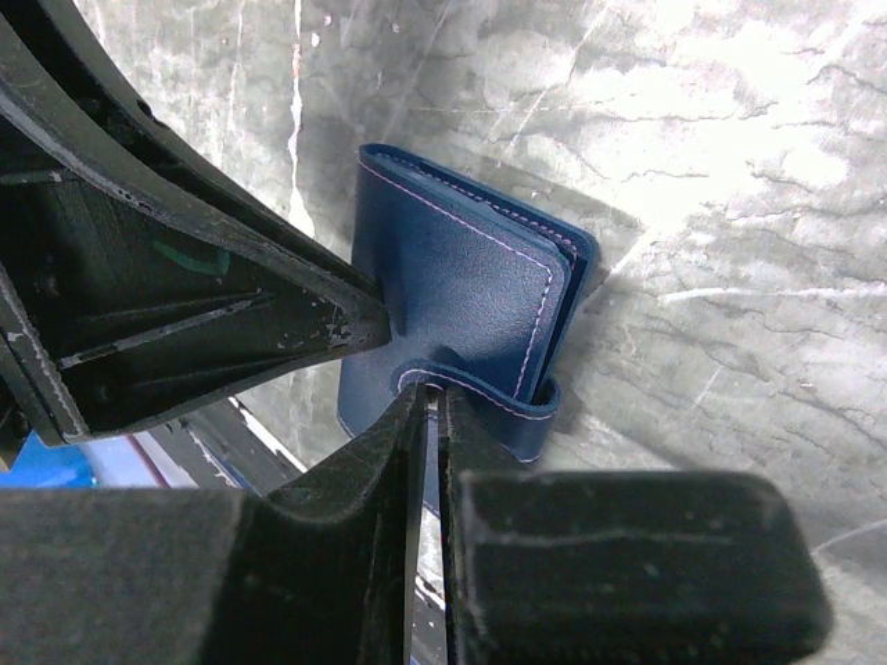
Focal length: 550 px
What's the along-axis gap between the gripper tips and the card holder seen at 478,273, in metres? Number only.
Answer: 0.015
